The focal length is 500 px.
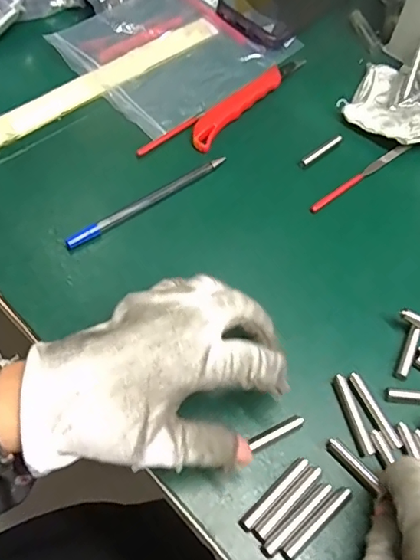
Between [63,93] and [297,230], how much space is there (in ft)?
0.782

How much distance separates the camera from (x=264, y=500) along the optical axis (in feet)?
0.882

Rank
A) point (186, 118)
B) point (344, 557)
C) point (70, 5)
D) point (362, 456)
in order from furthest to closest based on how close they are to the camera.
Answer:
point (70, 5)
point (186, 118)
point (362, 456)
point (344, 557)

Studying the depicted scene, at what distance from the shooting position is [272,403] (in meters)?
0.303

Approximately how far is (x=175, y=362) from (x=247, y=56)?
35.2cm

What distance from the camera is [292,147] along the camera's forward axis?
0.419m

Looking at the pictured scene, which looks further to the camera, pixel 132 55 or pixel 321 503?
pixel 132 55

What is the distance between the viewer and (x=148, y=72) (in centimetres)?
46.2

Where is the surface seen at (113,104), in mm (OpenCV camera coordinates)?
(-82, -151, 429)

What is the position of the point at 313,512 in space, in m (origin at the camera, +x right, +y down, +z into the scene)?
(0.054, 0.122, 0.269)

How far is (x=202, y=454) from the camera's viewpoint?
24.7 centimetres

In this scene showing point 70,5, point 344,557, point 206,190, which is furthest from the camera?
point 70,5

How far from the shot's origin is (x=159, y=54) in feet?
1.560

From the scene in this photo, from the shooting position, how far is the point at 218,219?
0.375 metres

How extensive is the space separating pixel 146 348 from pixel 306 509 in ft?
0.403

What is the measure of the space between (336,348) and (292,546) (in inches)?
4.78

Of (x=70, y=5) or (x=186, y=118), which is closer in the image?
(x=186, y=118)

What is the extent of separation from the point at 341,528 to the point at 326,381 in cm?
8.1

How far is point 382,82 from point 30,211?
0.345 metres

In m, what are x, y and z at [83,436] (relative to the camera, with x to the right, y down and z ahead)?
(-0.057, 0.071, 0.232)

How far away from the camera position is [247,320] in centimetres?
27.1

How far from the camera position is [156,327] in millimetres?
254

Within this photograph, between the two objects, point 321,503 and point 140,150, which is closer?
point 321,503
